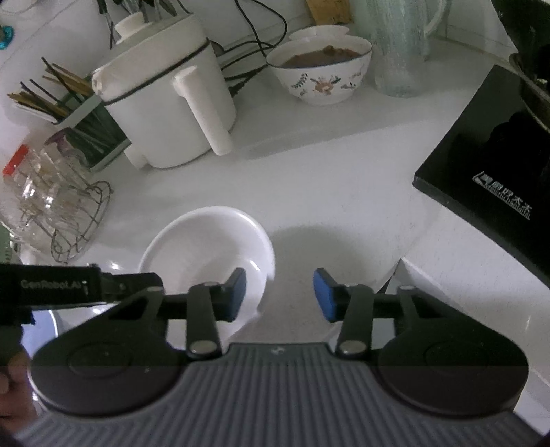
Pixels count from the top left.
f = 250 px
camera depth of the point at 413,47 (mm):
252
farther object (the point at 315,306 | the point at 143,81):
point at 143,81
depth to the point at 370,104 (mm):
316
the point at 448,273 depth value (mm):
162
